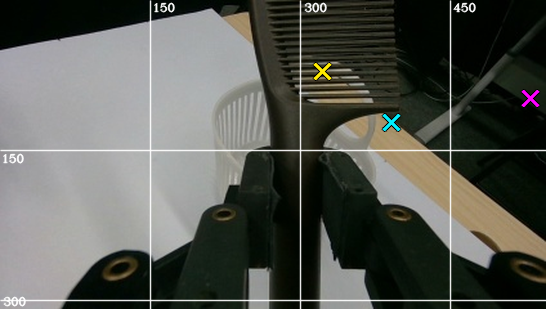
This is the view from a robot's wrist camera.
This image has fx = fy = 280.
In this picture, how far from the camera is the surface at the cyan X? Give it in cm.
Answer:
Somewhere near 42.3 centimeters.
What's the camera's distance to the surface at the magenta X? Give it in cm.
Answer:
Roughly 117.6 centimeters.
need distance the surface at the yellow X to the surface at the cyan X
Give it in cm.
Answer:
Close to 38.0 centimeters.
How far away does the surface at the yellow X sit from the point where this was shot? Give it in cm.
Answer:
Depth: 8.2 centimeters.
